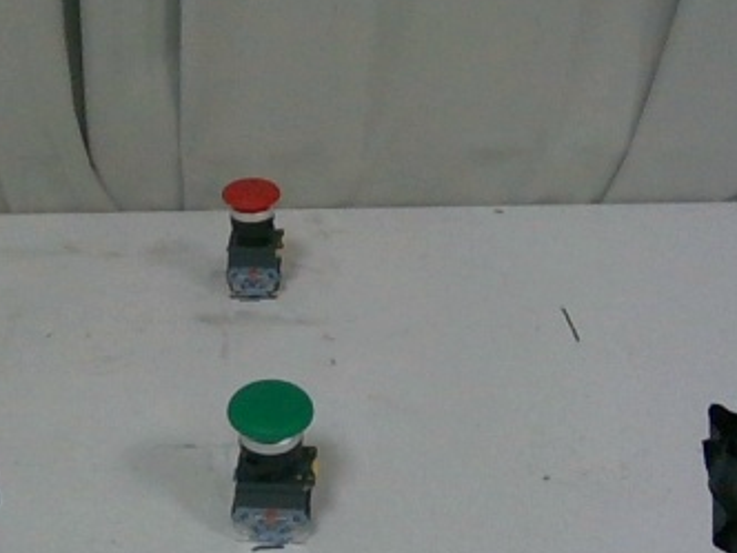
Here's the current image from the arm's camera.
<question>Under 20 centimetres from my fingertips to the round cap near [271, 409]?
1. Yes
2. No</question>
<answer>2</answer>
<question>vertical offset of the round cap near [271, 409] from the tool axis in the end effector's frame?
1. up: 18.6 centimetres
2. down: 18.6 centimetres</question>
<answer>2</answer>
